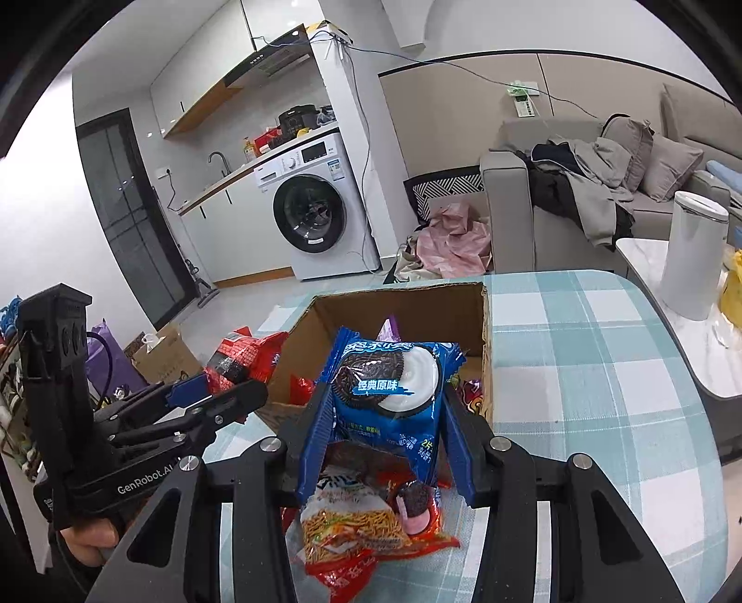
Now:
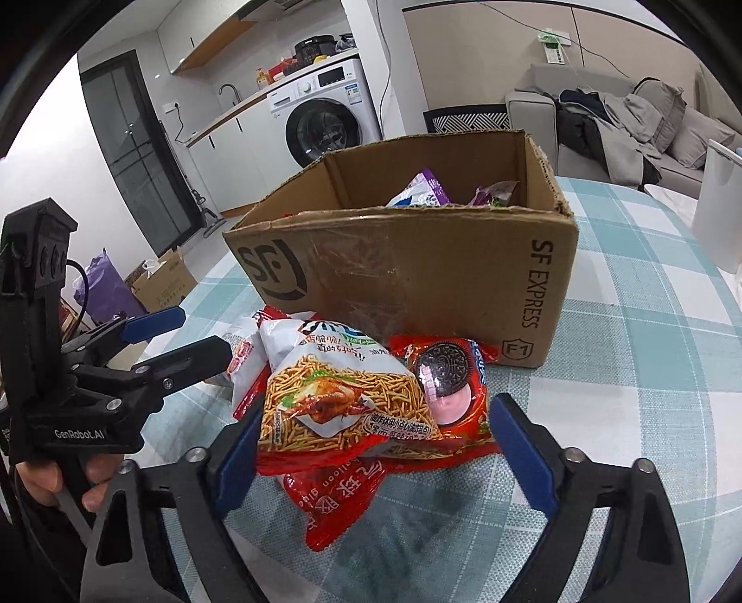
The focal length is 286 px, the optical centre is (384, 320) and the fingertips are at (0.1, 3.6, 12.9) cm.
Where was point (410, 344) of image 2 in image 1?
[389, 479]
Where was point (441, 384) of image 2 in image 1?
[410, 508]
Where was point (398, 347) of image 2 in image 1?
[381, 481]
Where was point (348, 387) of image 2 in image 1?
[350, 526]
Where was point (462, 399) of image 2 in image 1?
[424, 518]
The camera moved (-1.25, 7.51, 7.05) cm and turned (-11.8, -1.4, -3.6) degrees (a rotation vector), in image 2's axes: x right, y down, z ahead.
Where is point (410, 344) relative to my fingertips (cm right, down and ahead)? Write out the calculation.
Match in image 1: (389, 479)
Lens distortion: too large to triangulate
Estimated depth ≈ 16.8 cm
Right of the camera = (x - centre x) * depth / focal length = (410 - 384) * 16.8 / 286 = 1.5 cm
Down from the camera = (y - centre y) * depth / focal length = (344 - 320) * 16.8 / 286 = 1.4 cm
From the fingertips = (right, down, depth) - fingertips = (1.5, 1.4, 16.8) - (0.1, 3.6, 12.9) = (1.4, -2.2, 3.9) cm
If I closed now, would that point be between the fingertips? no
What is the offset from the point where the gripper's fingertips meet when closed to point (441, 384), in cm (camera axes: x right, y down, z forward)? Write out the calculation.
Match in image 1: (410, 508)
Lens distortion: too large to triangulate
Estimated depth ≈ 14.3 cm
Right of the camera = (x - centre x) * depth / focal length = (441 - 384) * 14.3 / 286 = 2.9 cm
Down from the camera = (y - centre y) * depth / focal length = (384 - 320) * 14.3 / 286 = 3.2 cm
From the fingertips = (right, down, depth) - fingertips = (2.9, 3.2, 14.3) - (0.1, 3.6, 12.9) = (2.8, -0.4, 1.4) cm
If I closed now, would that point be between the fingertips? maybe
